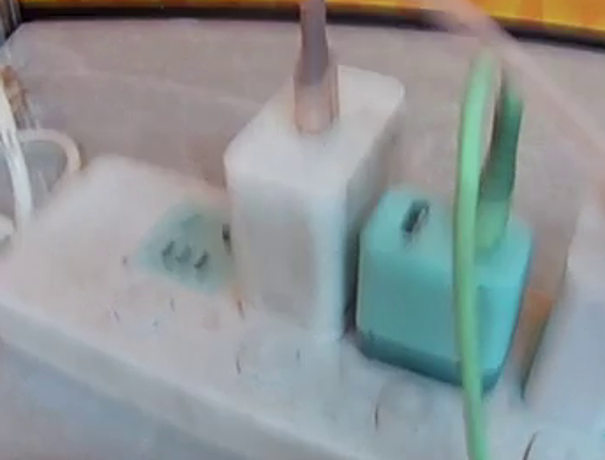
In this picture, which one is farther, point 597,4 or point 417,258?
point 597,4

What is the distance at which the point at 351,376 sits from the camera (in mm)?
198

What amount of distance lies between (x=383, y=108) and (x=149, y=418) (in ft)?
0.388

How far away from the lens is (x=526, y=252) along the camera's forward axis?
0.529ft

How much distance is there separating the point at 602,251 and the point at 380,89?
0.076 meters

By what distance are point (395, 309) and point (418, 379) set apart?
0.088 ft

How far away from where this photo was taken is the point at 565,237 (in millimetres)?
284

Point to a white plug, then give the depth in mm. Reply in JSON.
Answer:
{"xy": [306, 194], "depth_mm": 177}

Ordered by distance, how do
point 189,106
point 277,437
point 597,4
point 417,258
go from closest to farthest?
point 417,258 < point 277,437 < point 189,106 < point 597,4

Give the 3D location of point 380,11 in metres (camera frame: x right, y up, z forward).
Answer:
(0.049, 0.134, 0.441)

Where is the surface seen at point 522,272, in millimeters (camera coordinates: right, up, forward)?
(49, -9, 160)

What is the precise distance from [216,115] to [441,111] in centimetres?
10.7

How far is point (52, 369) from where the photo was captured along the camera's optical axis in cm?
23.8

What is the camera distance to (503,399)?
188 mm

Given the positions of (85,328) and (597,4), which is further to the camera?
(597,4)

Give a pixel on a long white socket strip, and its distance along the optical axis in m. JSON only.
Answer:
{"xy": [96, 300], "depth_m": 0.222}

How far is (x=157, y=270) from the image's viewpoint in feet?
0.752

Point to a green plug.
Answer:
(440, 291)

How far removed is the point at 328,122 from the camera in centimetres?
18.8

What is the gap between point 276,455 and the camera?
7.97 inches
